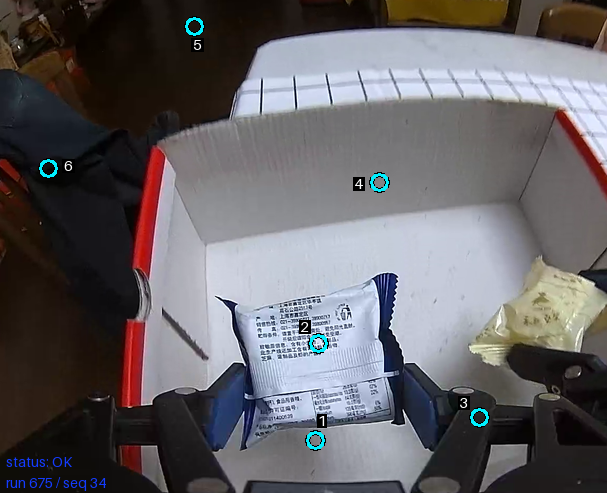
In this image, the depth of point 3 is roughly 3.1 in.
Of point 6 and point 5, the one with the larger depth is point 5.
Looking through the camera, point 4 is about 10.9 in away.
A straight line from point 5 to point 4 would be 96.8 in long.
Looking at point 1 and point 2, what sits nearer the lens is point 2.
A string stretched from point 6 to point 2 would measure 24.3 in.
